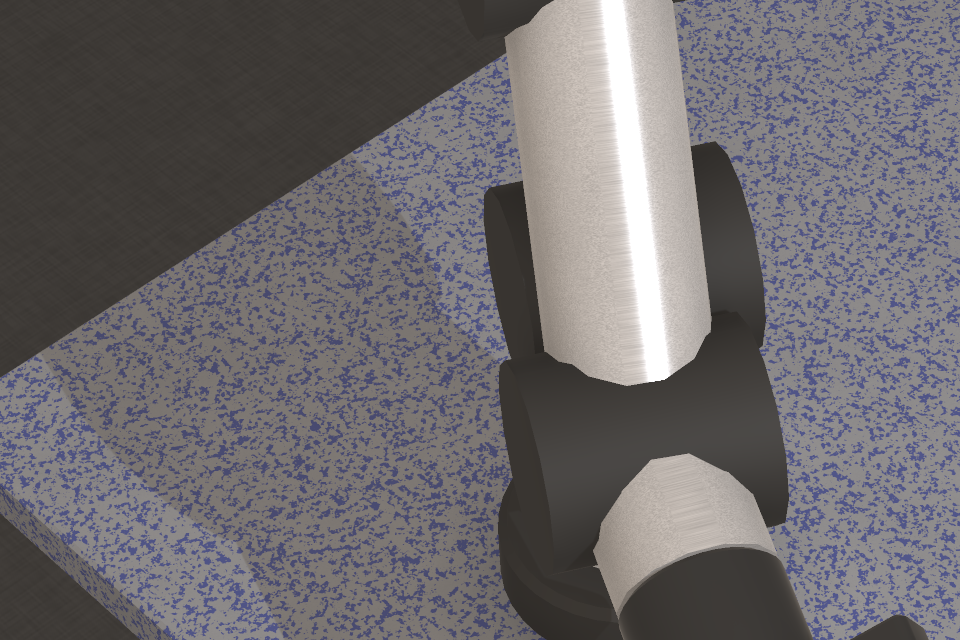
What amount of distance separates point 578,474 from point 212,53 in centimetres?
175.2

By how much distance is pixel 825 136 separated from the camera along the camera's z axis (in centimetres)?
183.8

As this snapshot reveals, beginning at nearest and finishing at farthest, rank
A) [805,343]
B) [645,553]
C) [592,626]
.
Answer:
[645,553] → [592,626] → [805,343]

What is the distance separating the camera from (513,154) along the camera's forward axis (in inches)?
72.42

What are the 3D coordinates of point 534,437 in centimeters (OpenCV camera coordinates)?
(2.1, 4.5, 143.4)

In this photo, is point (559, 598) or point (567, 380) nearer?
point (567, 380)

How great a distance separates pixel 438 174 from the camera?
1832 millimetres

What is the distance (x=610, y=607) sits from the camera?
1592mm

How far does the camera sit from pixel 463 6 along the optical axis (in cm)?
147.5

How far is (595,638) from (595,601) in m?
0.02

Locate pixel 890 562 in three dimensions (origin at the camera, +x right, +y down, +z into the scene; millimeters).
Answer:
(181, 107, 1647)

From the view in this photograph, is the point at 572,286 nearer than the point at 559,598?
Yes

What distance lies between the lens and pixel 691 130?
72.66 inches

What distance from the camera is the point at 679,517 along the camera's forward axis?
1.42m

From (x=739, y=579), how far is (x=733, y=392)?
7.8cm

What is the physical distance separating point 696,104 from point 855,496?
268 mm

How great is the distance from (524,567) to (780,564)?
0.663ft

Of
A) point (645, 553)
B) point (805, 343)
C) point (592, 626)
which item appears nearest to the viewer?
point (645, 553)

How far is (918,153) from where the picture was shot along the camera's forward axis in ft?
5.99

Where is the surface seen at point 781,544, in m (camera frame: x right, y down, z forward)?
(0.134, 0.099, 1.657)

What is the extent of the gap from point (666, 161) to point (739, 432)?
4.26 inches

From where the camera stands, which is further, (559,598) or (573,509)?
(559,598)

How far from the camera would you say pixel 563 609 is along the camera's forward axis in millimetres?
1597
